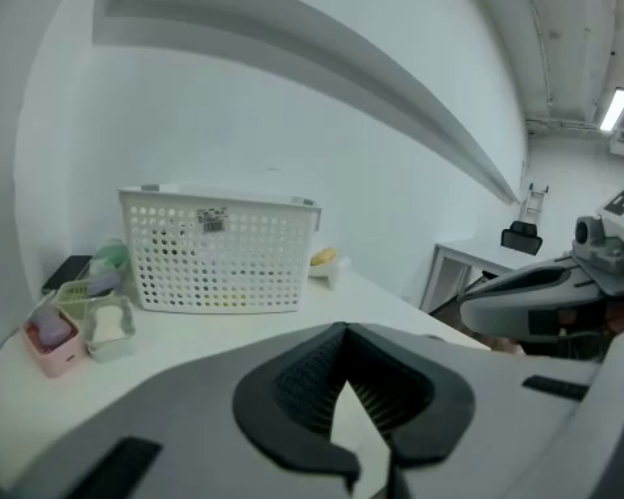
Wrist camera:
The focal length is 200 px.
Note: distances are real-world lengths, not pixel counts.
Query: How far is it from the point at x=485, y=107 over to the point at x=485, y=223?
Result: 144.2 cm
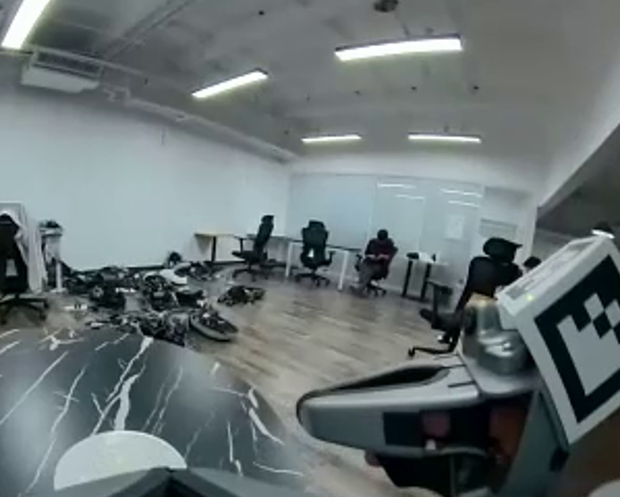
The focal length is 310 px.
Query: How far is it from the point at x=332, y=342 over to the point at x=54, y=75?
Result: 446.5 cm
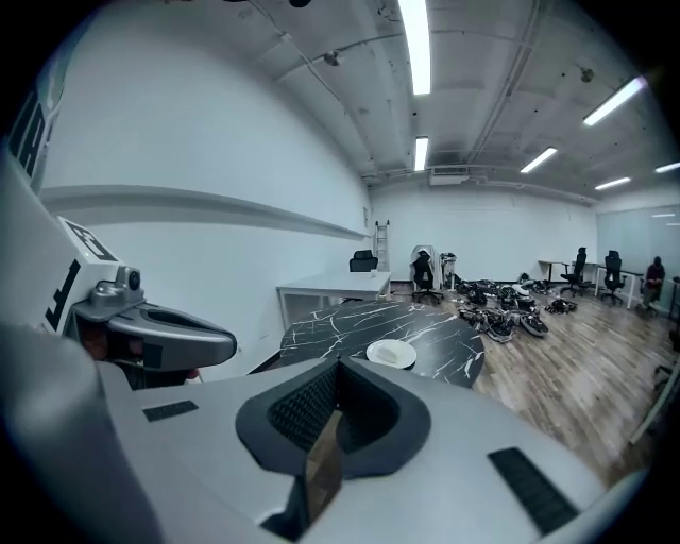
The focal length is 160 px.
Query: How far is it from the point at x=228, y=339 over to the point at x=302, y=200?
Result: 178.9 cm
